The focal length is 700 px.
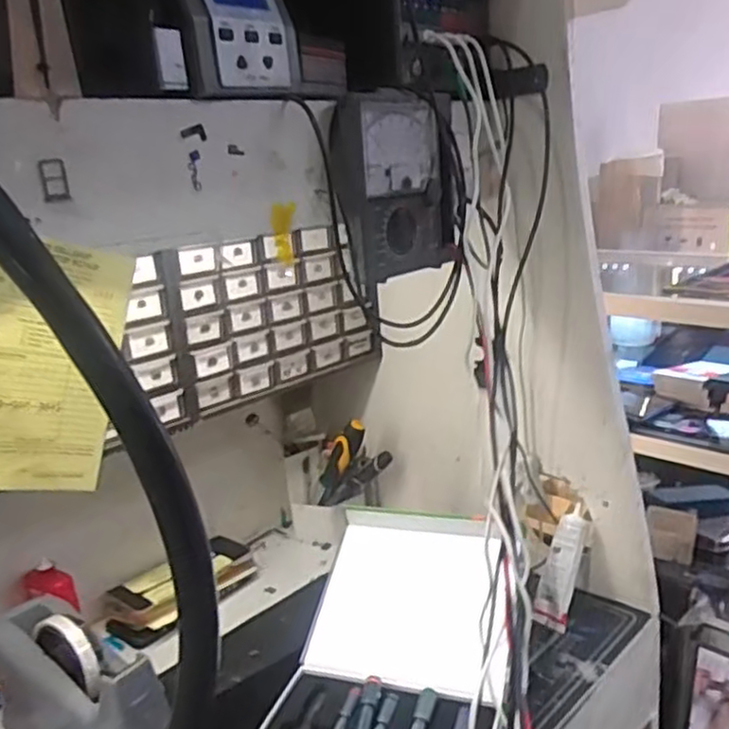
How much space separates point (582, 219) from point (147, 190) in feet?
1.347

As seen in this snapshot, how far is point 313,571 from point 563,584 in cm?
29.9

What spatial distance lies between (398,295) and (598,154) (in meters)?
0.828

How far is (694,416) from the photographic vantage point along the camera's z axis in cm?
100.1

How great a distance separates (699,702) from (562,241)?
0.897m

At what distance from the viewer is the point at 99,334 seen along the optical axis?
26.6 cm

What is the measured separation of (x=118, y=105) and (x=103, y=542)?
1.630 feet

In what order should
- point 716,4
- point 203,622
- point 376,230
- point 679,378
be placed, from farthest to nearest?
point 716,4, point 679,378, point 376,230, point 203,622

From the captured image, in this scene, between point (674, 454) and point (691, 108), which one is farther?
point (691, 108)

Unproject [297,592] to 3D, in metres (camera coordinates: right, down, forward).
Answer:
(-0.077, 0.262, 0.809)

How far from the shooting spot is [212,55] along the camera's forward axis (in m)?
0.481

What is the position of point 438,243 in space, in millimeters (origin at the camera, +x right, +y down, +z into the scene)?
(68, -110, 641)

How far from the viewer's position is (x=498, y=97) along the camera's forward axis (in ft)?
2.049

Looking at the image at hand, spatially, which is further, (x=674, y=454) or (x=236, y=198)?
(x=674, y=454)

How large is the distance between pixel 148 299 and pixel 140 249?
20.8cm

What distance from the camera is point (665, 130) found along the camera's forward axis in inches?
60.94

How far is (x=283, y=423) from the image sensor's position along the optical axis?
0.918m

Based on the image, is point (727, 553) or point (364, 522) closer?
point (364, 522)

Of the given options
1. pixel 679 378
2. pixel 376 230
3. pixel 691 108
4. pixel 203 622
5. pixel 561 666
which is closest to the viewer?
pixel 203 622

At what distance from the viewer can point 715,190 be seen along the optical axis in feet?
5.155

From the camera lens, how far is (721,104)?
59.58 inches

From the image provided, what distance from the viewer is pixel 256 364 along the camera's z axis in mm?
759

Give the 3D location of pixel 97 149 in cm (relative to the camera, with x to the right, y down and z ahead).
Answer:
(-16.6, -13.4, 43.7)
